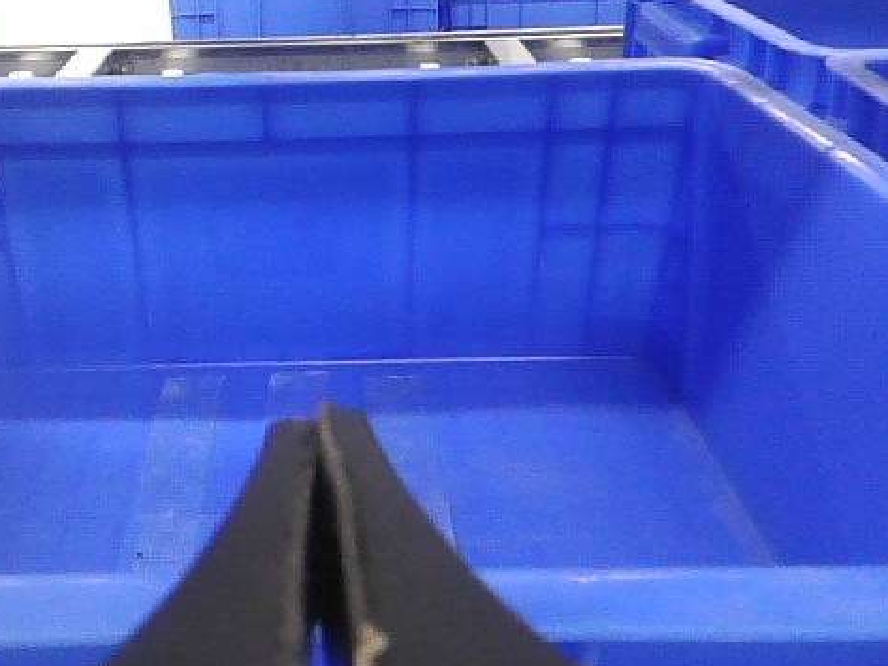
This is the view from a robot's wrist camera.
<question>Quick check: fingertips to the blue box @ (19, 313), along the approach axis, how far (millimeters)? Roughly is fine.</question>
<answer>328</answer>
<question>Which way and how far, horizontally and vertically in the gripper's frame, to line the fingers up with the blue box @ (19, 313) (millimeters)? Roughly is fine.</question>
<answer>left 145, then down 132</answer>
